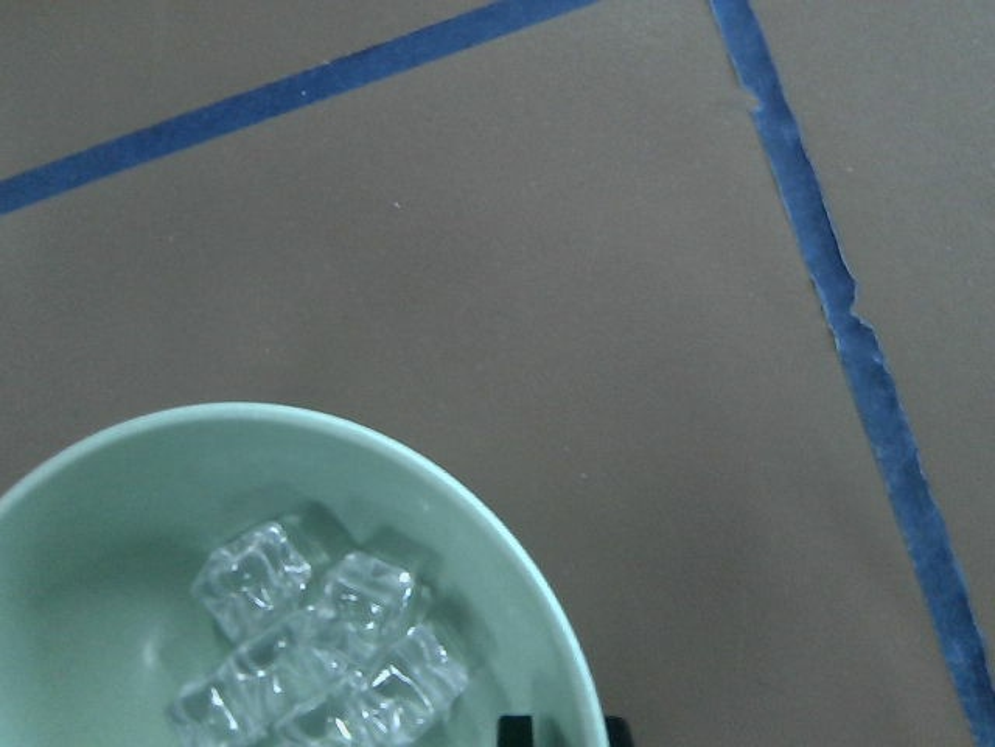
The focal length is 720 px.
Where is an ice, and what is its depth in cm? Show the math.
Position in the image: (251, 582)
Opposite edges: (210, 611), (296, 549)
Size in the image = √((296 − 210)² + (611 − 549)²) = 106 px
True size ≈ 2.6 cm
Distance = focal length × true size / size in the image = 720 × 2.6 / 106 = 17.7 cm
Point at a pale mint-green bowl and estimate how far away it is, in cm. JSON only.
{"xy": [109, 529], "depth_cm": 15.7}
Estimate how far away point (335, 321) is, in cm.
18.9
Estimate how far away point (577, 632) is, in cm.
17.4
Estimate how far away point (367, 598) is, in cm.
17.0
